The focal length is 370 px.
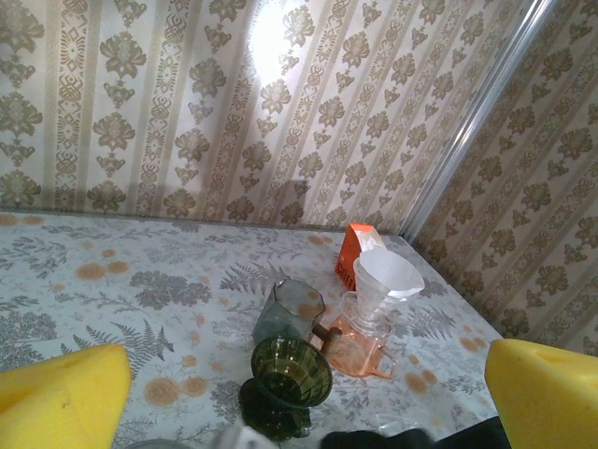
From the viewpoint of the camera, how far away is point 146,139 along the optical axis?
0.685 meters

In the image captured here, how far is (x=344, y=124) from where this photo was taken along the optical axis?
0.851 meters

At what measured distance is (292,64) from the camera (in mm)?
718

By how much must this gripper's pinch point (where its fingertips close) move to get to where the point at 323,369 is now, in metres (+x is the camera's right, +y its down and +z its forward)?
(0.026, 0.153, 0.376)

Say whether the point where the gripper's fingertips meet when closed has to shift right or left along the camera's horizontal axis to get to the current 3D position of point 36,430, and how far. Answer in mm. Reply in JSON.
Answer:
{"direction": "left", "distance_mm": 48}

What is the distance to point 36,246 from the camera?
57.3 cm

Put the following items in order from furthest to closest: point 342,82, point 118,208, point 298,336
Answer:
point 342,82
point 118,208
point 298,336

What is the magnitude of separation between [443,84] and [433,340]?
0.614 m

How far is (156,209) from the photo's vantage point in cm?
77.3

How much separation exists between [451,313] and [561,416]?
0.849 metres

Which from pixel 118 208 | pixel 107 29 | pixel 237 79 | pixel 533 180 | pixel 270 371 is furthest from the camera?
pixel 533 180

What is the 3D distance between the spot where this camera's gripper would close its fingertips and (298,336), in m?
0.455

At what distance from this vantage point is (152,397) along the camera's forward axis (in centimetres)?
44.0

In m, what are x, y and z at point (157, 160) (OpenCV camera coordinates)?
(-0.286, -0.128, 0.715)

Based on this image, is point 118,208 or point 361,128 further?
point 361,128

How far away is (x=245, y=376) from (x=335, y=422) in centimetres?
14.0

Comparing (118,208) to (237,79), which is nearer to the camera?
(237,79)

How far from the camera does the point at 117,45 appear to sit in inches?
22.92

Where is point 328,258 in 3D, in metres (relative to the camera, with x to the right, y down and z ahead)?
(0.062, 0.079, 0.859)

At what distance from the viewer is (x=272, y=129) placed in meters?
0.781

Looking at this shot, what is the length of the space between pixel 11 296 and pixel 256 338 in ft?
1.114

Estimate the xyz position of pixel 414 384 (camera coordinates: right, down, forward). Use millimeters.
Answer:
(189, 269, 610)

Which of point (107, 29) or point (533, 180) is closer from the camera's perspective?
point (107, 29)

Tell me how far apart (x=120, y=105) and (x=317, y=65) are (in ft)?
1.259

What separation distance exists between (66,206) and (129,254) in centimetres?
18.4

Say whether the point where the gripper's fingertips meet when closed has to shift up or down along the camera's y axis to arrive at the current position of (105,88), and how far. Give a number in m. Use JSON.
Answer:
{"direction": "up", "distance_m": 0.265}

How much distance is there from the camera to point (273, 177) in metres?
0.852
